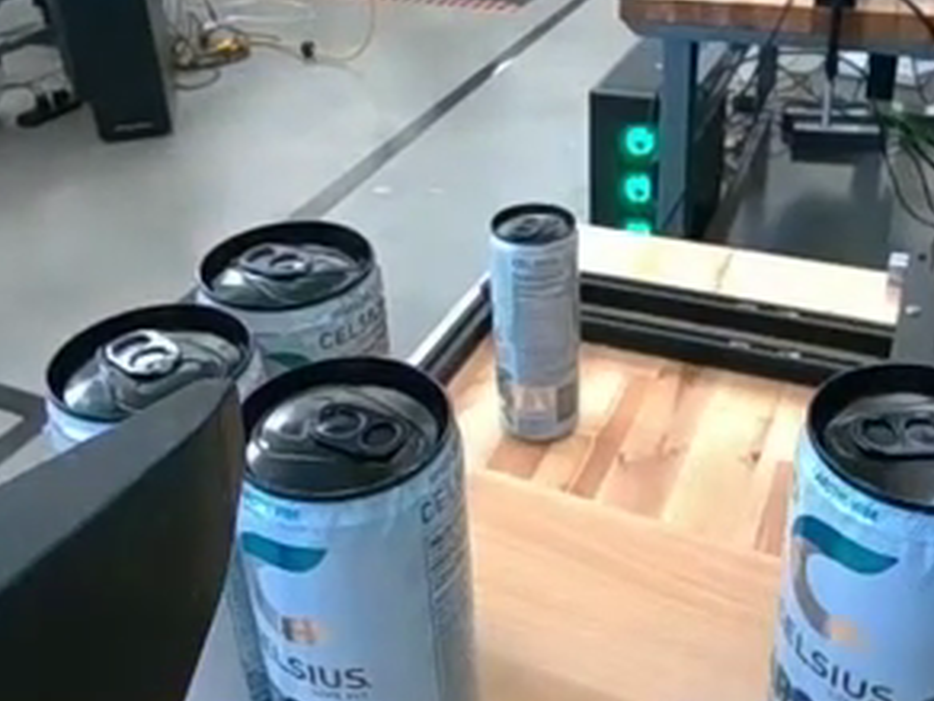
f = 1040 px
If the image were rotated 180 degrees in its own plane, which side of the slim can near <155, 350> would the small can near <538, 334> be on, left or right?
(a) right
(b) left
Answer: (b) left
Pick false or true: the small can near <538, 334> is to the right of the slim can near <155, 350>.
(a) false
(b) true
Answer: (b) true
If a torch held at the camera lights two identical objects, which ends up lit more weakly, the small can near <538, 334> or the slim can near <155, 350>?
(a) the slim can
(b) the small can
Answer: (b) the small can
